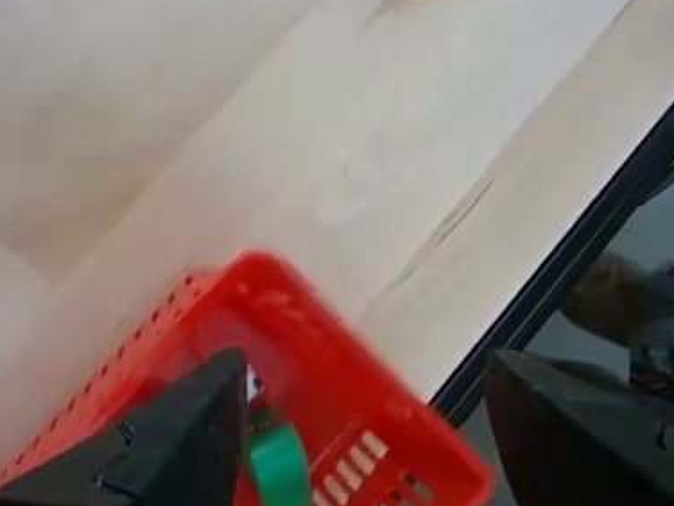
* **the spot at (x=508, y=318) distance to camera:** 24.6 centimetres
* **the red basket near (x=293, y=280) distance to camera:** 13.6 centimetres
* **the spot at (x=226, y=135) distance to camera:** 18.1 centimetres
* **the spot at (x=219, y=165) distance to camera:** 18.2 centimetres
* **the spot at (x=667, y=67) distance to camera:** 25.5 centimetres
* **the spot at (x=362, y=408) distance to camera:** 19.8 centimetres
